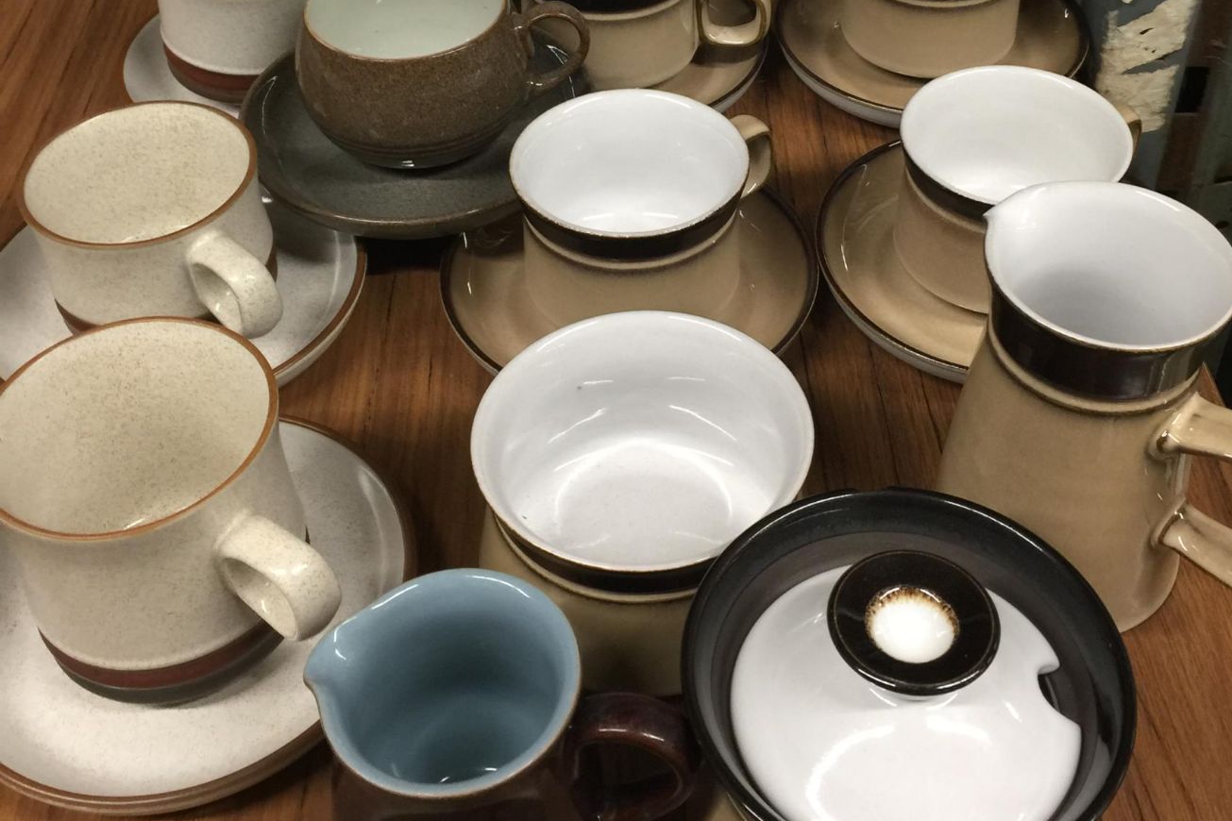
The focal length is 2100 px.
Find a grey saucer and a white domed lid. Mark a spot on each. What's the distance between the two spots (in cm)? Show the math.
Grey saucer: pixel (372, 185), depth ≈ 84.4 cm
White domed lid: pixel (902, 715), depth ≈ 64.6 cm
Offset in the image plane ≈ 25.0 cm
Depth offset = 84.4 - 64.6 = 19.8 cm
Straight-line distance = sqrt(offset in the image plane^2 + depth offset^2) = sqrt(25.0^2 + 19.8^2) = 31.9 cm
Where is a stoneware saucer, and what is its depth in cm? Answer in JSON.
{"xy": [519, 321], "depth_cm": 82.7}
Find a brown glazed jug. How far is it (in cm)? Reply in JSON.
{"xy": [477, 753], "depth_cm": 68.6}
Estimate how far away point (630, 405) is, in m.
0.77
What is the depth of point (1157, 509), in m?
0.71
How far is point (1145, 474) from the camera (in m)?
0.70
